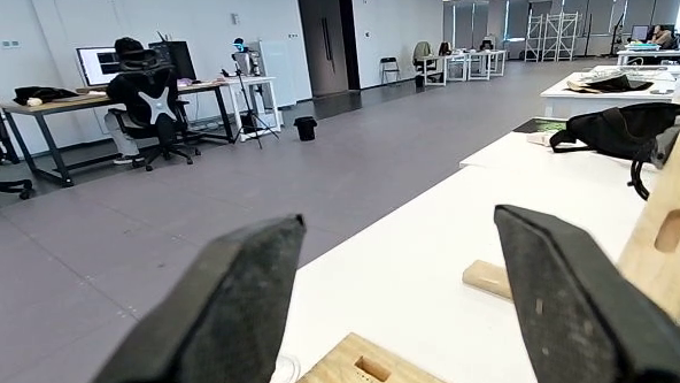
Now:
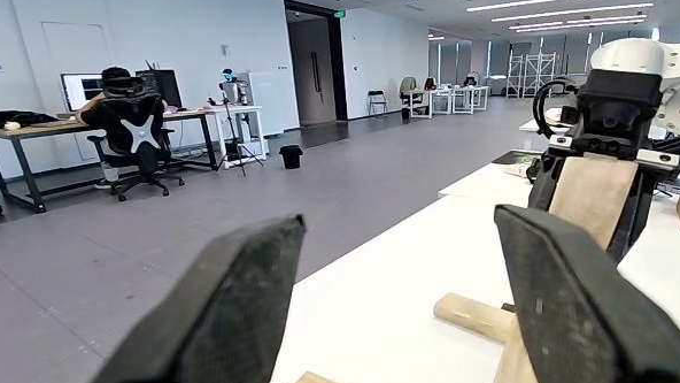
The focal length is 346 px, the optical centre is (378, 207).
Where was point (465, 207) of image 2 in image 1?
[488, 177]
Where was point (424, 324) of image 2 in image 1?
[453, 290]
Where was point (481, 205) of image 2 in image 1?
[504, 175]
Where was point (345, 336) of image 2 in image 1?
[377, 301]
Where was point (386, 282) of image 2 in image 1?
[413, 251]
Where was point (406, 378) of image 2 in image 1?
[438, 339]
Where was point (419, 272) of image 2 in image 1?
[445, 241]
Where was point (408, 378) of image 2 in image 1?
[440, 339]
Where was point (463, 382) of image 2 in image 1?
[492, 342]
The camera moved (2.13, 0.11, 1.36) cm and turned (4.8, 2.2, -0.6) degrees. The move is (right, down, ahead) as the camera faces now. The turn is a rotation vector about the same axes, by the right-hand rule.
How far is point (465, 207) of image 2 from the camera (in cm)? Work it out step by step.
Same point in image 1: (488, 177)
Lens distortion: small
Corrected for the turn = (488, 177) rotated by (-4.8, -2.2, 0.6) degrees = (473, 207)
Disparity in x = 473 - 465 = 8 px, too small to triangulate
Depth by eye ≈ 79.9 cm
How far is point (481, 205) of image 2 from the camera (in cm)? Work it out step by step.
Same point in image 1: (504, 175)
Lens distortion: small
Corrected for the turn = (504, 175) rotated by (-4.8, -2.2, 0.6) degrees = (489, 206)
Disparity in x = 489 - 481 = 8 px, too small to triangulate
Depth by eye ≈ 81.5 cm
